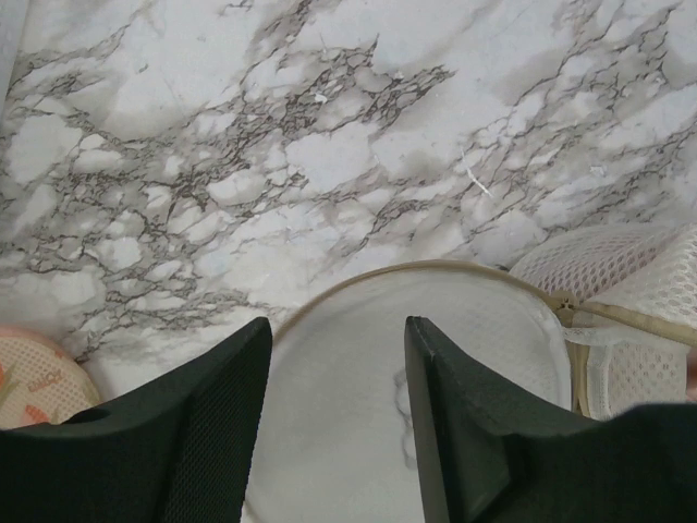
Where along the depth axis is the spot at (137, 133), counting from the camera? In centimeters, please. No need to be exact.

I'd say 33 centimeters.

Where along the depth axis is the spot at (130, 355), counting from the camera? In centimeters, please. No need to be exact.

I'd say 33 centimeters.

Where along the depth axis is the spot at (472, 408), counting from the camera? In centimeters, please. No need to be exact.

I'd say 8 centimeters.

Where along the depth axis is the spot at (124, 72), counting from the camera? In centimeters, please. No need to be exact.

I'd say 33 centimeters.

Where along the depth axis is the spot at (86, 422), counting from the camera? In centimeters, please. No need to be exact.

I'd say 7 centimeters.

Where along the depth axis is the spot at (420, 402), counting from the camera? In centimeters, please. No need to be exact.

I'd say 12 centimeters.

